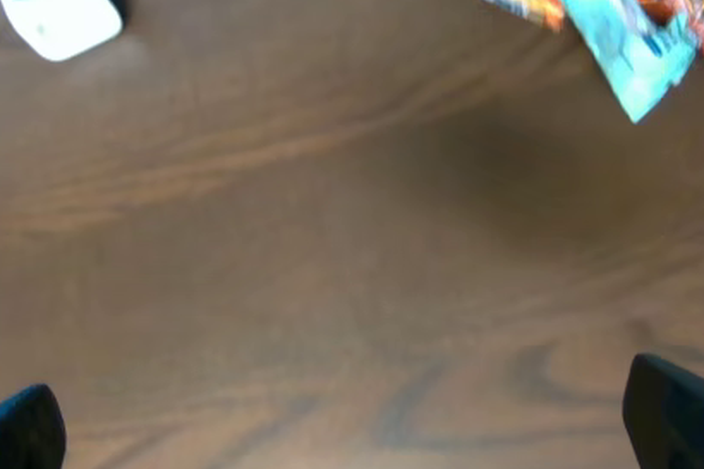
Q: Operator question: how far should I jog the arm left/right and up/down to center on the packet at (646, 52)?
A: 21.1 cm right; 1.5 cm up.
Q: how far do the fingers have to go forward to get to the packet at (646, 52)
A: 31.0 cm.
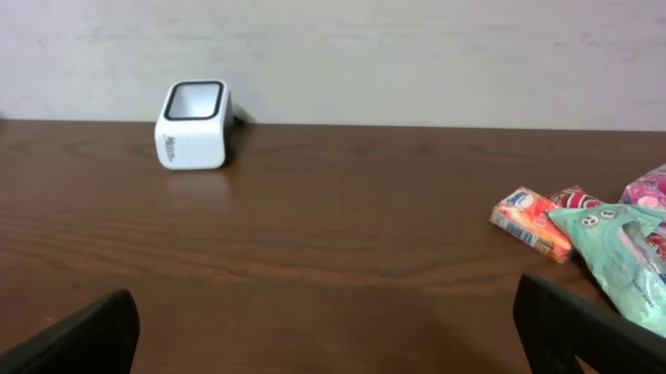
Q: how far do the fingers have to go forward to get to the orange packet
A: 23.9 cm.
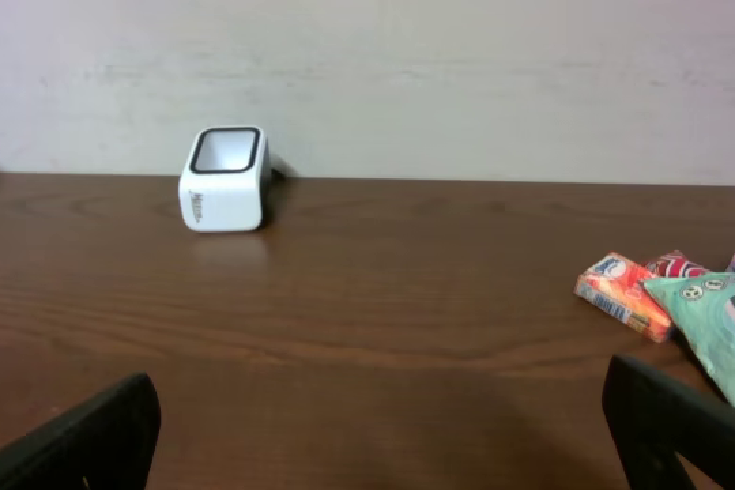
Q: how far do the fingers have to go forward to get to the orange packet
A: 23.9 cm.
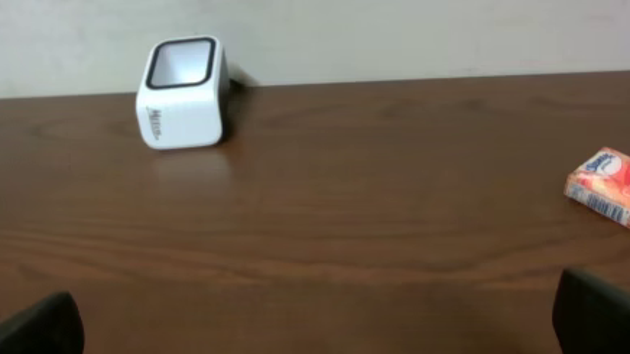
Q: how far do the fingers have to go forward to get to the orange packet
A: 23.2 cm.
